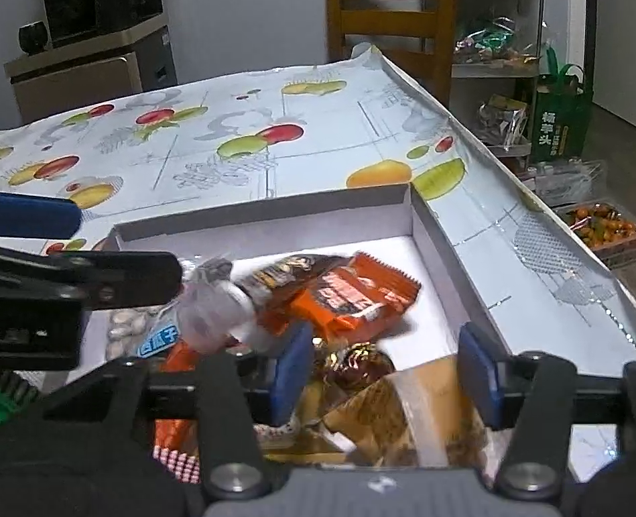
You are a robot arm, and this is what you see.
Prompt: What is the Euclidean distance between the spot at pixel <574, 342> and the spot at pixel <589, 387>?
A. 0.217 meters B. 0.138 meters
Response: B. 0.138 meters

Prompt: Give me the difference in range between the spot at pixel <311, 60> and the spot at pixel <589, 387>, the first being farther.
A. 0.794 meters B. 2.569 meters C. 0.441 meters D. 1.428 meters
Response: D. 1.428 meters

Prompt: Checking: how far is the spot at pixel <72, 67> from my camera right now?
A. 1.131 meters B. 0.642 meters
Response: A. 1.131 meters

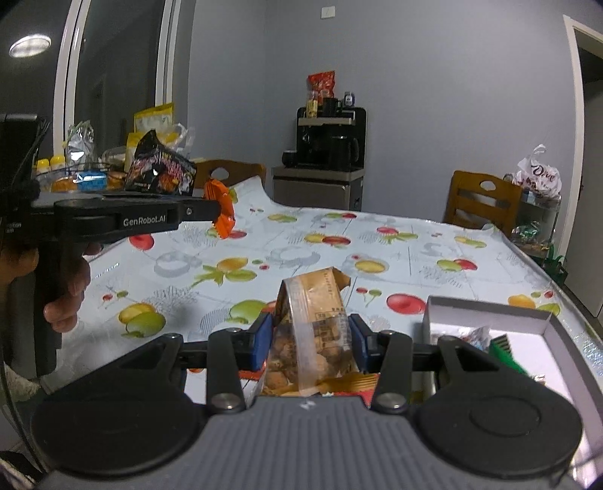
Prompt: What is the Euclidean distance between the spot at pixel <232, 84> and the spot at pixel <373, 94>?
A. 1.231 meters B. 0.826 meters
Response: B. 0.826 meters

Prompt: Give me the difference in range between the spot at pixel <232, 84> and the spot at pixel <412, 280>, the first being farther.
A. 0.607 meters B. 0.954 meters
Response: B. 0.954 meters

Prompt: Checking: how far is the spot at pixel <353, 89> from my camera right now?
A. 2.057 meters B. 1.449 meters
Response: B. 1.449 meters

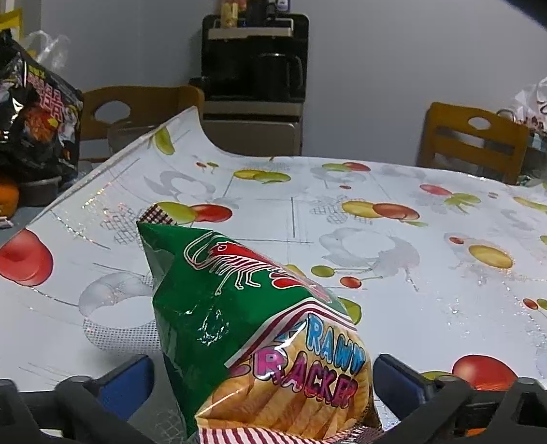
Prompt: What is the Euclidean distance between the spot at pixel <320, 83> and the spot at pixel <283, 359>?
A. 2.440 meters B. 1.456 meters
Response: B. 1.456 meters

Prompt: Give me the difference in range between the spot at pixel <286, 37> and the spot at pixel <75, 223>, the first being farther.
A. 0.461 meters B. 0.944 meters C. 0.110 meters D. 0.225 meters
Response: B. 0.944 meters

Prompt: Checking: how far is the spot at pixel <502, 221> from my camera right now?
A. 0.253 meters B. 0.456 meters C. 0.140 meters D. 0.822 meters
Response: B. 0.456 meters

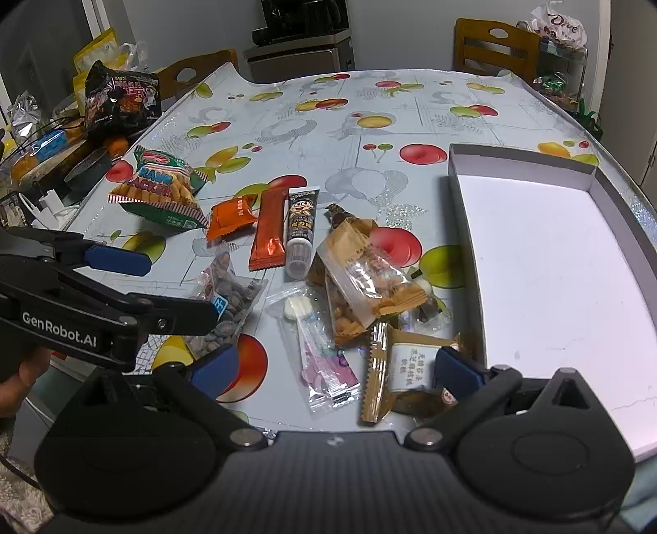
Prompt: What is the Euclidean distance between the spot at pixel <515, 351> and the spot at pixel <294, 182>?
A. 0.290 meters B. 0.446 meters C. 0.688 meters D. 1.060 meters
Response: A. 0.290 meters

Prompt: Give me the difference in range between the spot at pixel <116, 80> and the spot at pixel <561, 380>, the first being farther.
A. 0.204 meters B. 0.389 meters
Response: B. 0.389 meters

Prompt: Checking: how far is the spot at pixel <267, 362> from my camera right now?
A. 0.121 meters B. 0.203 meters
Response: B. 0.203 meters

